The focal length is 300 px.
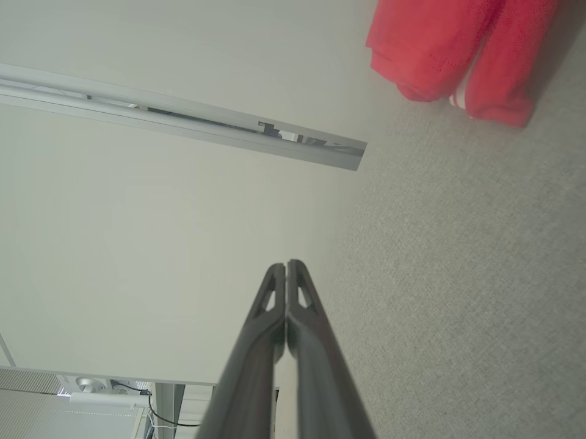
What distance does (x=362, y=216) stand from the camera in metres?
0.37

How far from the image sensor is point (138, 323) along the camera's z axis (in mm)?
862

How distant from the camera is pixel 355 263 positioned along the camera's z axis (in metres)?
0.36

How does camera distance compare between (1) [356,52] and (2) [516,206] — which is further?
(1) [356,52]

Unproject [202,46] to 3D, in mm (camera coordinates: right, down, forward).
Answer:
(-174, -332, 596)

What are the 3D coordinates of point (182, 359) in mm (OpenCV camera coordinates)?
(-362, 457, 937)

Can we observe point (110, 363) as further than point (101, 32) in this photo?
Yes

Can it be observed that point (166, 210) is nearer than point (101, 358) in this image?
Yes

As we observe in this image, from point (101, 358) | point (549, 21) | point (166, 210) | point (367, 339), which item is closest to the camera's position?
point (549, 21)

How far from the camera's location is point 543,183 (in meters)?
0.16

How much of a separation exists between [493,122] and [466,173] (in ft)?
0.11

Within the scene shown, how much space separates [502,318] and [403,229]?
4.62 inches

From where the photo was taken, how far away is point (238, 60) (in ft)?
2.00

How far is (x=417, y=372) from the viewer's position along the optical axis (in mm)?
211

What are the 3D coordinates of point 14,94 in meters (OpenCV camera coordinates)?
(-0.568, -0.257, 0.599)

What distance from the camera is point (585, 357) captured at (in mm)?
121

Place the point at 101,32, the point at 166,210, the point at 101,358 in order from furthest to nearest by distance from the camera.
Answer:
the point at 101,358, the point at 166,210, the point at 101,32

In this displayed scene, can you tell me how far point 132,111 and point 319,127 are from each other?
0.40 metres

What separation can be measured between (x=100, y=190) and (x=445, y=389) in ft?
2.53

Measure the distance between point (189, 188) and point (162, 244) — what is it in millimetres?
175

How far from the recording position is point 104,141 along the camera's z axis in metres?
0.66

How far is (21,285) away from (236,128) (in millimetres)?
723

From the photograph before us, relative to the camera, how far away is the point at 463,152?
21.7 centimetres
